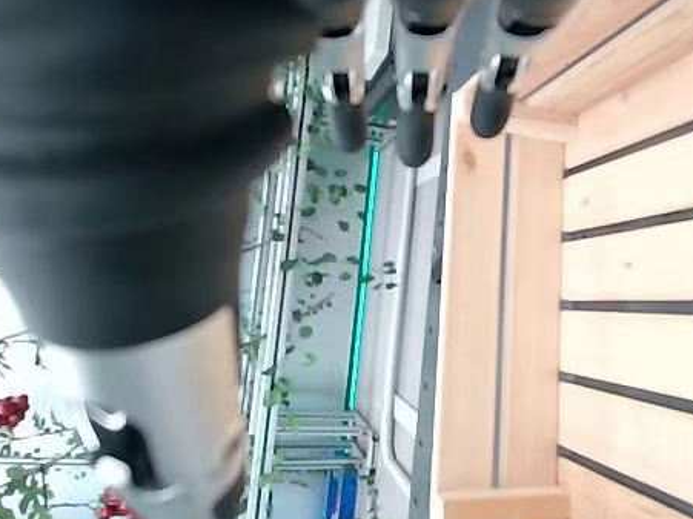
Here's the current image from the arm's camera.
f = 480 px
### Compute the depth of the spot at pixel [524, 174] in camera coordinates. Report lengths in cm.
41.2 cm

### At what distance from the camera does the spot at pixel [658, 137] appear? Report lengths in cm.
32.6 cm

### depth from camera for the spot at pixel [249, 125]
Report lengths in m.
0.059 m

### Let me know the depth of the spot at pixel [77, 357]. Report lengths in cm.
6.6 cm

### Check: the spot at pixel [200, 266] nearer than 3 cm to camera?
no

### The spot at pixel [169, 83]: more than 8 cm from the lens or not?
no

